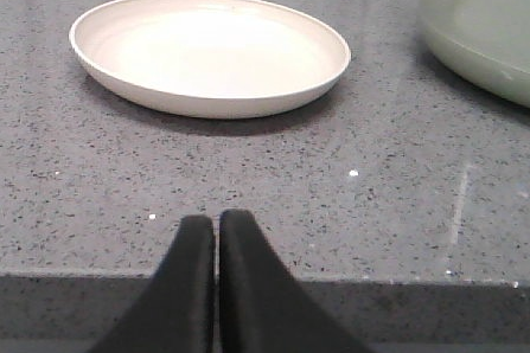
Compute the distance between the fingertips and the white plate. Reply in plain English. Answer: The Euclidean distance from the gripper fingertips to the white plate is 12.9 inches.
